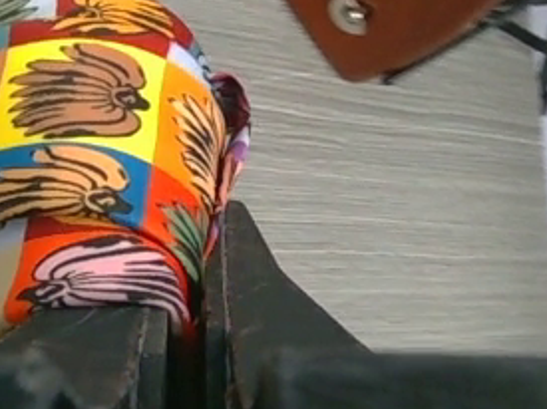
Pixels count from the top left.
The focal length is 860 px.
Input: If I'm looking through this camera, how far away is point x=484, y=128? Answer in meters. Digits only.
Output: 0.489
Input: What's the z-distance of point x=368, y=249 from the camera? Answer in meters. Digits only.
Output: 0.423
Input: Check: point x=402, y=328 nearer than 0.27 metres to camera? Answer yes or no.
Output: No.
Input: For this image, determine the depth of point x=134, y=54. Answer in meters. Digits only.
Output: 0.120
Input: In three-dimensional space, how far apart are point x=402, y=328 and point x=368, y=249? Answer in meters. Digits only.
Output: 0.042
Input: How far is point x=56, y=112 from where the picture was taken? Answer in meters. Digits only.
Output: 0.111
Input: Find which of point x=243, y=14 and point x=506, y=404 lies farther from the camera.
Output: point x=243, y=14
